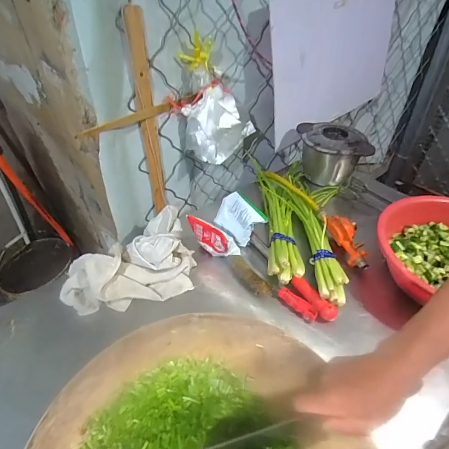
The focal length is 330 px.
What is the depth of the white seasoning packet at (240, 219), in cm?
80.2
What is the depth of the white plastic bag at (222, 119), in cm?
94.5
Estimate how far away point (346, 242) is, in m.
0.759
